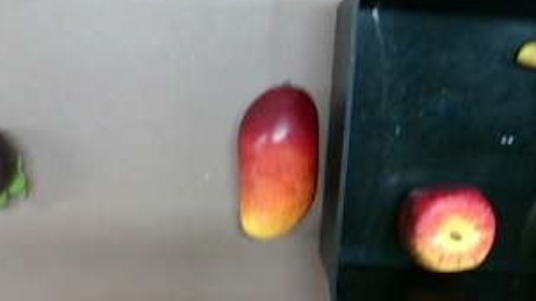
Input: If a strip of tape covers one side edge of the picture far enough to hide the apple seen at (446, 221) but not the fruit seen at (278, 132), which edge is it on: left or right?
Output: right
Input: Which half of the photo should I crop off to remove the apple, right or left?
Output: right
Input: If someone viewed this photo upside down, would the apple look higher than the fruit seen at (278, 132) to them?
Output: yes
